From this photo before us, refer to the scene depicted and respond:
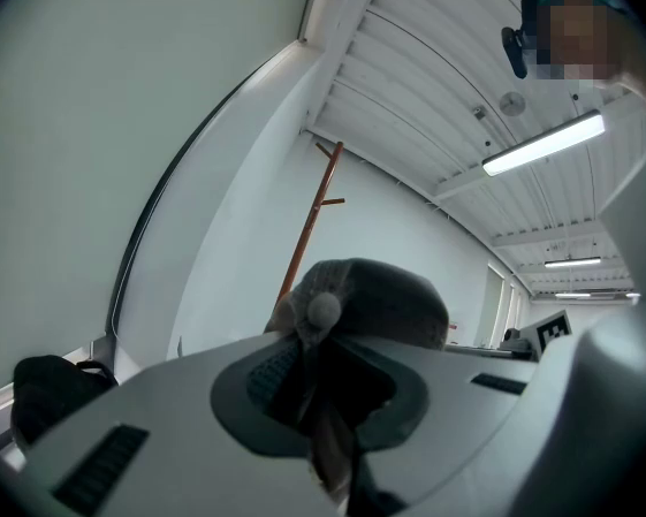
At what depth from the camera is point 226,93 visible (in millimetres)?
486

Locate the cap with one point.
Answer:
[386,295]

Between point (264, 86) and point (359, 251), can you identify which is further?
point (359, 251)

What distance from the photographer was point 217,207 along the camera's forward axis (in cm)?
52.8

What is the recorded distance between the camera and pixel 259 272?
146.0 cm

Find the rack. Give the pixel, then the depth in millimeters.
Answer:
[312,217], 590 millimeters

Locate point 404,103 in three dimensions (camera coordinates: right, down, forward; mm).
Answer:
(742, -1342, 1117)

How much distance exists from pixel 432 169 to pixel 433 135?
0.517 m

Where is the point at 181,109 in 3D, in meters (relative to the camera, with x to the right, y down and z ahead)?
(-0.459, -0.481, 0.345)

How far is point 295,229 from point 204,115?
117.0 cm

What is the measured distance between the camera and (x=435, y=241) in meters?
2.138

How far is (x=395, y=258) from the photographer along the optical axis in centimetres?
191.9

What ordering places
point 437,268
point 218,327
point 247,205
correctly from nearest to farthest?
point 247,205, point 218,327, point 437,268

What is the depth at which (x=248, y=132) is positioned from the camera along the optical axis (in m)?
0.554

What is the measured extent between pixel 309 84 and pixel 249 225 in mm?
1089

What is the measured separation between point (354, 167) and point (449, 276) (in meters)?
1.984

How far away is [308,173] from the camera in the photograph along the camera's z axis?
1.626 metres

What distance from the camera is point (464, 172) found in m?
1.566

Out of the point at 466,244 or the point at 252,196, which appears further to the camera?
the point at 466,244
